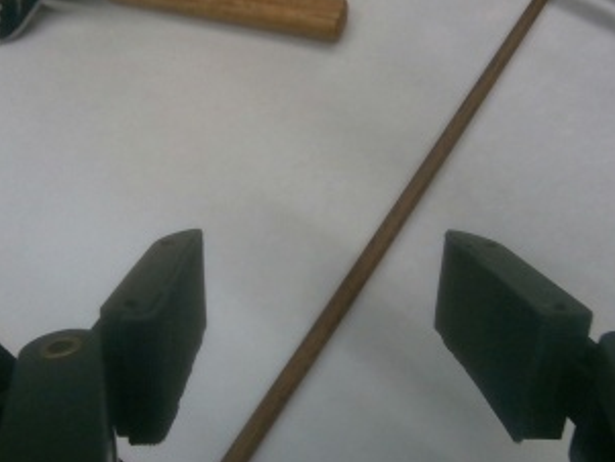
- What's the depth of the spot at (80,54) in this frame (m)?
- 0.174m
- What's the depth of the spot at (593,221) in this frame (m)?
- 0.148m
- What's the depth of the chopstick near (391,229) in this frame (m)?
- 0.150m
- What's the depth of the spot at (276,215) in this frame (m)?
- 0.153m
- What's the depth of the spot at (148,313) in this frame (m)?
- 0.068m
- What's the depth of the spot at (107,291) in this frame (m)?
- 0.147m
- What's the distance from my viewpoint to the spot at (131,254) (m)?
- 0.151m
